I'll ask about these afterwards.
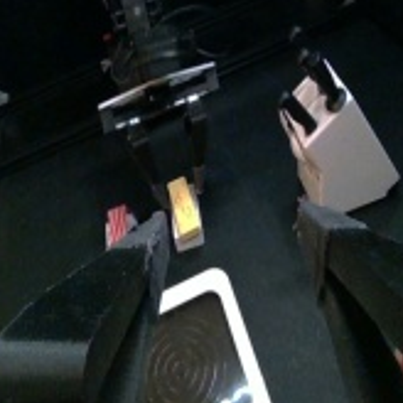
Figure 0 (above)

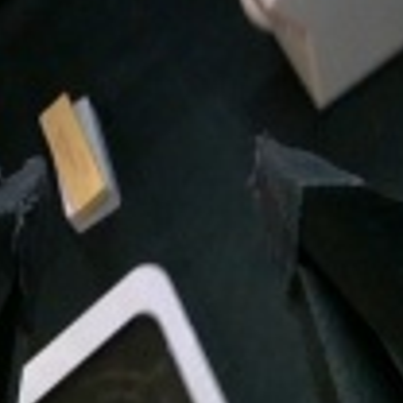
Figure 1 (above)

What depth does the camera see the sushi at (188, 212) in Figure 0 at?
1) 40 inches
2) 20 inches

2) 20 inches

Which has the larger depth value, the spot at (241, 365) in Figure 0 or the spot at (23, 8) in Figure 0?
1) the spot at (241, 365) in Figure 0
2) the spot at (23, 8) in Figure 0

2) the spot at (23, 8) in Figure 0

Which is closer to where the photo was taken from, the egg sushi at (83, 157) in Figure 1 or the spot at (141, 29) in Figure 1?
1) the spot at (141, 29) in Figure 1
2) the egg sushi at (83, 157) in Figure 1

2) the egg sushi at (83, 157) in Figure 1

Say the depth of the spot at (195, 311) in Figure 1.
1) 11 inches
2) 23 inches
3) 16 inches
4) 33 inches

3) 16 inches

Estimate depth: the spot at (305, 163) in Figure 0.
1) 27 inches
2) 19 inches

2) 19 inches

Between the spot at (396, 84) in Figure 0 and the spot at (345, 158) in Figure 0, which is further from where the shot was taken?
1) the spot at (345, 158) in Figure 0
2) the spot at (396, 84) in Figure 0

2) the spot at (396, 84) in Figure 0

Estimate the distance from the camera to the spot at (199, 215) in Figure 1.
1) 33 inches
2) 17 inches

2) 17 inches

